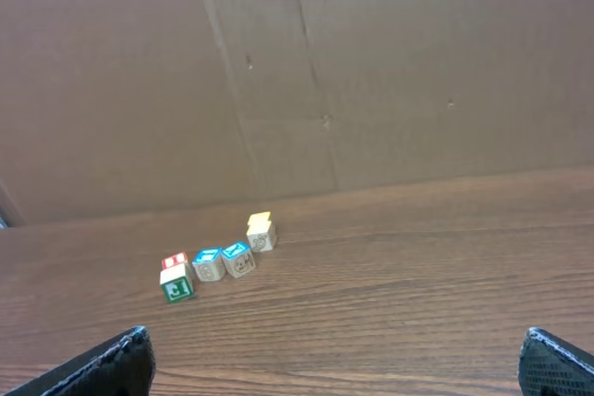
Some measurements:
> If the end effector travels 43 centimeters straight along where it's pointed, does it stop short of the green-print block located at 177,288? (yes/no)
No.
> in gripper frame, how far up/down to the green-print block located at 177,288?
Down by 20 centimeters.
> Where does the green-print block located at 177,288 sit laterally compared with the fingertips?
Left by 19 centimeters.
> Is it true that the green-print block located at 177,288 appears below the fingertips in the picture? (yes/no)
No.
